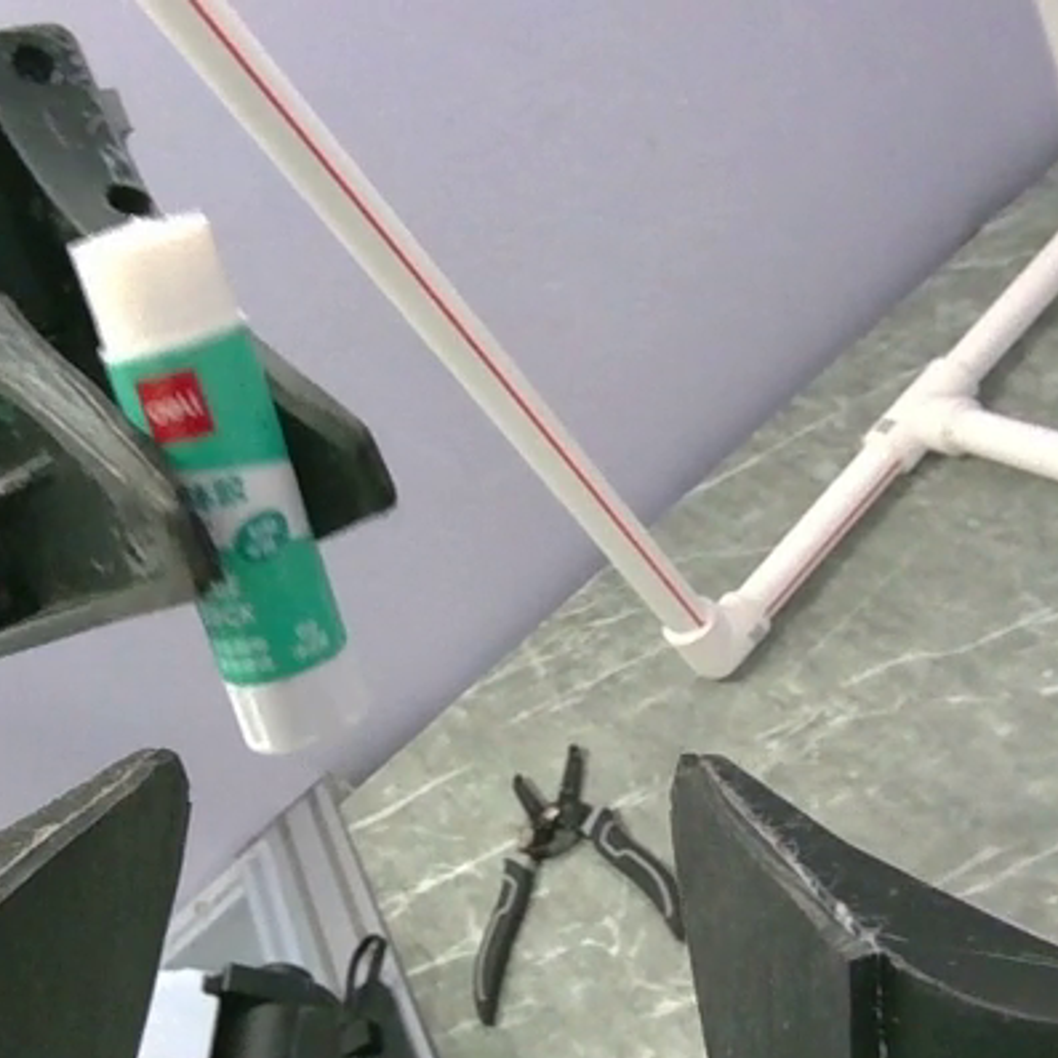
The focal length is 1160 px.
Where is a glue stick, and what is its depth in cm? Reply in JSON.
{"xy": [166, 318], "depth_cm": 14.7}
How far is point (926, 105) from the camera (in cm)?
76.5
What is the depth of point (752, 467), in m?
0.789
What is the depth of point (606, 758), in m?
0.710
